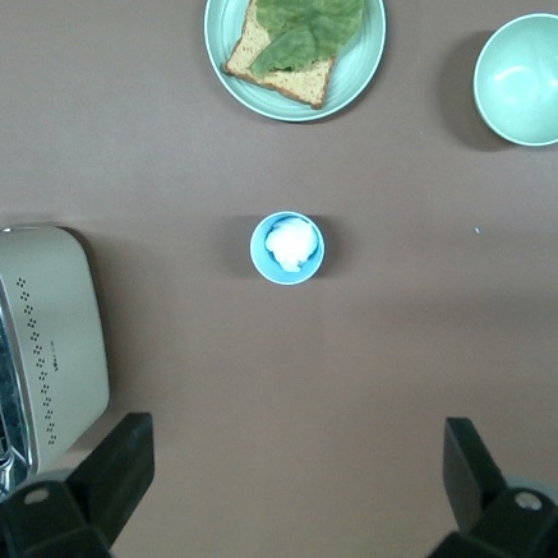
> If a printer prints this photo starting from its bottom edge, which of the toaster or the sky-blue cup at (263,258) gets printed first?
the toaster
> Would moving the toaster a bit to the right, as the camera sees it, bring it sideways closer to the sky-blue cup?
yes
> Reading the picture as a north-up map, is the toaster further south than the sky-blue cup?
yes
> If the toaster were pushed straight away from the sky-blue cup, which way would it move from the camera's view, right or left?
left
